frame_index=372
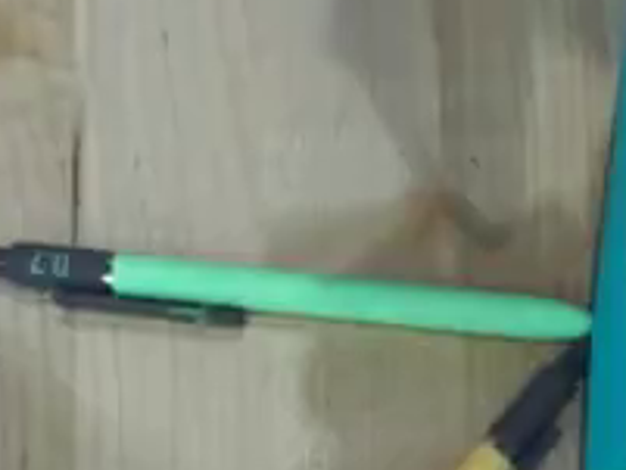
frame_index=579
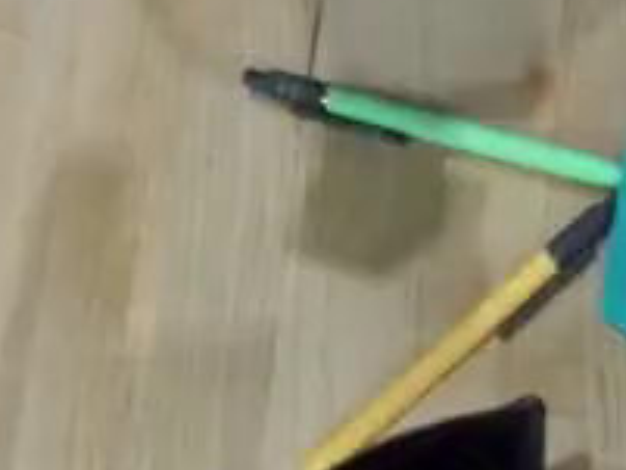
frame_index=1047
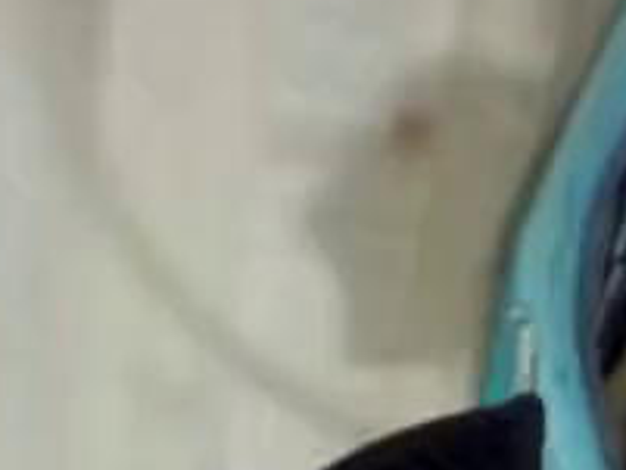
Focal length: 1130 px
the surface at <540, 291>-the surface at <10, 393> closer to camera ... the surface at <540, 291>
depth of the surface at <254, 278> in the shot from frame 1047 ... 33.1cm
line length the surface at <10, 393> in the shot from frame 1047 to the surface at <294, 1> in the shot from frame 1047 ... 14.0cm
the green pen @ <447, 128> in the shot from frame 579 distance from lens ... 40.0cm
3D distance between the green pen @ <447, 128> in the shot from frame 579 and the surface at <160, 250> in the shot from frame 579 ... 11.3cm
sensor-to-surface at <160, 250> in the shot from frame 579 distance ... 43.1cm
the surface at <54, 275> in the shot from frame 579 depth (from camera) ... 44.2cm
